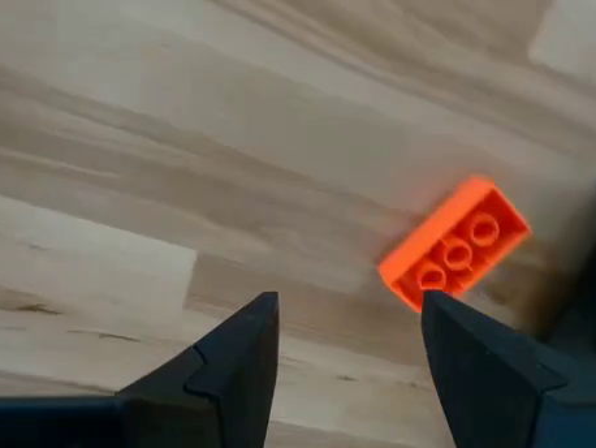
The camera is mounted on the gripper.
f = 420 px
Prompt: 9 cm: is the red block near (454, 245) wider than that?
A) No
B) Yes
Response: A

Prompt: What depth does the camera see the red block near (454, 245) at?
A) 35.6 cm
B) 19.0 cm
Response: B

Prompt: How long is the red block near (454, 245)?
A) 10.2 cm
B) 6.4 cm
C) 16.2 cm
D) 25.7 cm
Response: B

